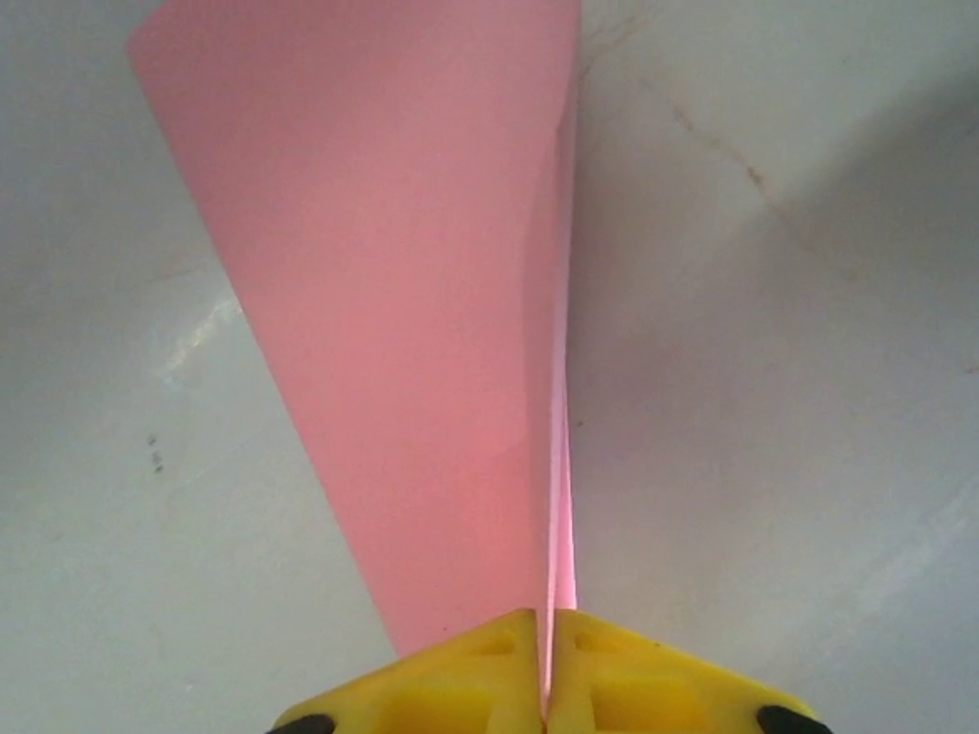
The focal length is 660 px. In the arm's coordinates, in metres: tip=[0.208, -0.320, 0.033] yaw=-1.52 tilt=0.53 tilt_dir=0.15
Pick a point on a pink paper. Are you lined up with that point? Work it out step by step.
Pink paper: at (372, 149)
Where the gripper would land: (551, 614)
Gap right in the image: about -0.031 m
Gap up in the image: about 0.083 m
Image right, in the arm's axes = (cos(yaw), sin(yaw)) = (cos(-1.52), sin(-1.52)) = (0.051, -0.999)
Image up, in the arm's axes = (-sin(yaw), cos(yaw)) = (0.999, 0.051)
Move = gap right * image right + gap up * image up = -0.031 * (0.051, -0.999) + 0.083 * (0.999, 0.051) = (0.081, 0.035) m
Goal = tip + move = (0.208, -0.320) + (0.081, 0.035) = (0.289, -0.285) m
Distance to move = sqrt(0.081^2 + 0.035^2) = 0.088 m
Lined up (within 0.02 m)? 0.088 >= 0.02, so no
